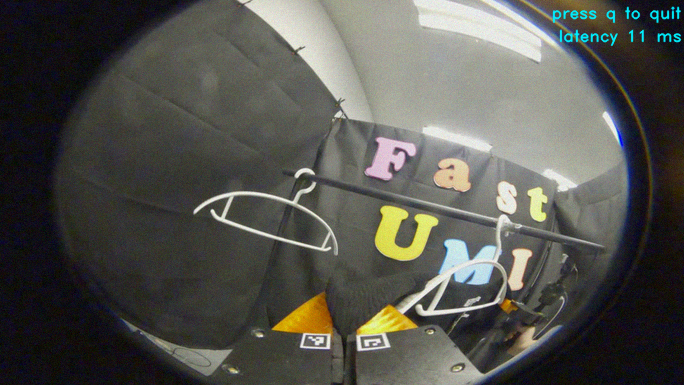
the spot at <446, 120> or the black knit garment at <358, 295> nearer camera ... the black knit garment at <358, 295>
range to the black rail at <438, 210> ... 11.6 inches
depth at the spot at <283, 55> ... 31.3 inches
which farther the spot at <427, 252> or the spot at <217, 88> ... the spot at <427, 252>
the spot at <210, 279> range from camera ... 24.3 inches
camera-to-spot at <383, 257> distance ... 35.6 inches
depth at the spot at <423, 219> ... 36.7 inches
